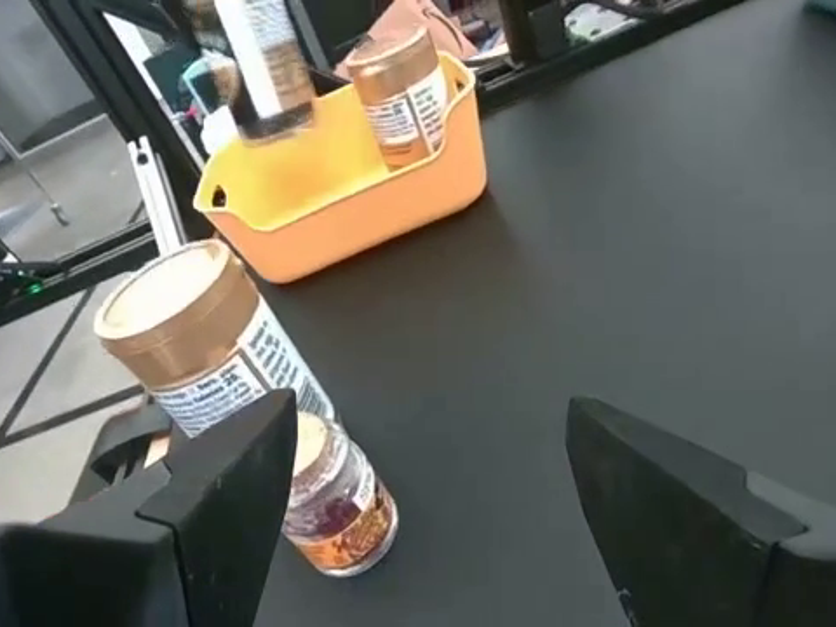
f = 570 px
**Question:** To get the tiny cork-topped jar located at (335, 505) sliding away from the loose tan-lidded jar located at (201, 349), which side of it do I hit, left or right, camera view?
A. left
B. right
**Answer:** A

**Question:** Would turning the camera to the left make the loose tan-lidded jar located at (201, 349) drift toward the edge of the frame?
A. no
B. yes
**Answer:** A

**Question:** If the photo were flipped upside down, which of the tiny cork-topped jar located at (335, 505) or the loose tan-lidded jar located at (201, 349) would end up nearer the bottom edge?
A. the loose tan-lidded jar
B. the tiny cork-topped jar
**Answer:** A

